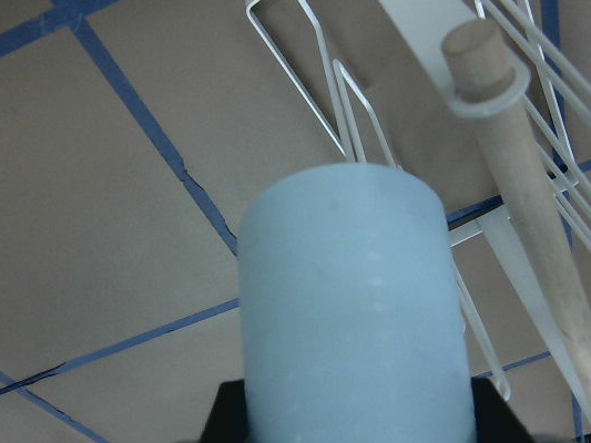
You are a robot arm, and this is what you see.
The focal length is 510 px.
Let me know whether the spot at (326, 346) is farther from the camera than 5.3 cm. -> Yes
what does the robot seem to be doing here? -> it seems to be moving a cup-like object to or from a wire rack.
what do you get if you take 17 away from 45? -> 45 minus 17 is 28.
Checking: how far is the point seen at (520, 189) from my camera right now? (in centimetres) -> 13.7
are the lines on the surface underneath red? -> no, they're blue
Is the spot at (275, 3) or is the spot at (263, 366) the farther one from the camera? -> spot at (275, 3)
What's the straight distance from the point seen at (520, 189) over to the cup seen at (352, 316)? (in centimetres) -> 5.8
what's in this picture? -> a pale blue cup-like object is held in front of a white wire rack with a wooden bar, over a greyish surface marked with blue lines.
